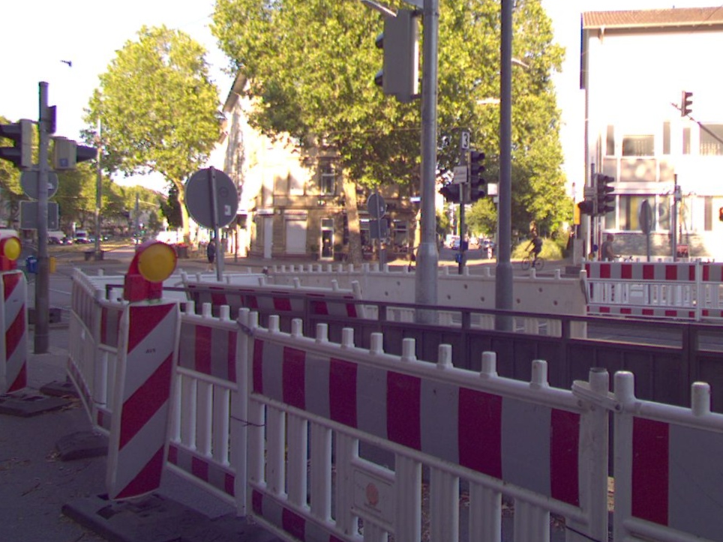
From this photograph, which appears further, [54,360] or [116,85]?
[116,85]

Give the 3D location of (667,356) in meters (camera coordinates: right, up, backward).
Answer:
(3.99, -1.09, -9.50)

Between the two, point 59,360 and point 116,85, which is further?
point 116,85

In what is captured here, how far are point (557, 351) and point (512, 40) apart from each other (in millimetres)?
6218

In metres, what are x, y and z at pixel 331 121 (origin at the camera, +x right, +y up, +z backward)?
(-1.35, 6.80, -34.99)

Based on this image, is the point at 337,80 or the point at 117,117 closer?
the point at 337,80

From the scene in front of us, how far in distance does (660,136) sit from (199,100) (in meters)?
35.9

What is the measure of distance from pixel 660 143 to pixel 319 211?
25.2 meters

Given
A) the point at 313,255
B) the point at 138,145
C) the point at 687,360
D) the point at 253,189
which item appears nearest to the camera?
the point at 687,360

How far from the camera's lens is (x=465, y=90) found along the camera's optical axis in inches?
1431

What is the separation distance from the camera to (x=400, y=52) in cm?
512

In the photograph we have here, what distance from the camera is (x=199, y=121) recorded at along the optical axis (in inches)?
2323

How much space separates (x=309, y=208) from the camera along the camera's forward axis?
2129 inches

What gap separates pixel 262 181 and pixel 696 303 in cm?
4456

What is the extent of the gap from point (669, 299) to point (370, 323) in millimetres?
9707

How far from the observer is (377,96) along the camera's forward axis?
34108 millimetres

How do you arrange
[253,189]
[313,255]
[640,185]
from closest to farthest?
[640,185]
[313,255]
[253,189]

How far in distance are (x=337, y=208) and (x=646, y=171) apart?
77.1ft

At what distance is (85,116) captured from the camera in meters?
65.8

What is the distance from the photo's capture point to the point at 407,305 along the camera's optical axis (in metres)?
5.81

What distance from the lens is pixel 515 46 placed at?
15.2 feet

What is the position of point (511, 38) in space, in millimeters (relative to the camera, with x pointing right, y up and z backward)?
(959, 1446, -4651)

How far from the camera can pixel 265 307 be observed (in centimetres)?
606
